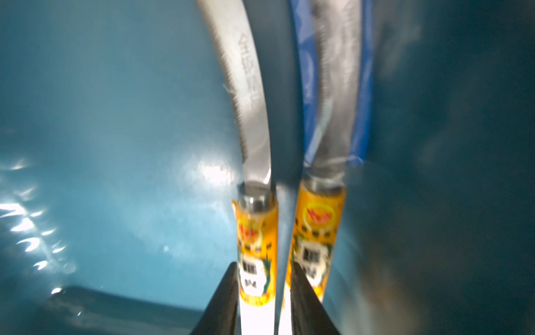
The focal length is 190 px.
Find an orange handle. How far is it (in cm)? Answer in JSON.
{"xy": [257, 225], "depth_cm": 8.5}
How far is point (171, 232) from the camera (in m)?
0.120
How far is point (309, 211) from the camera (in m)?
0.084
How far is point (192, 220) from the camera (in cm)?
11.3
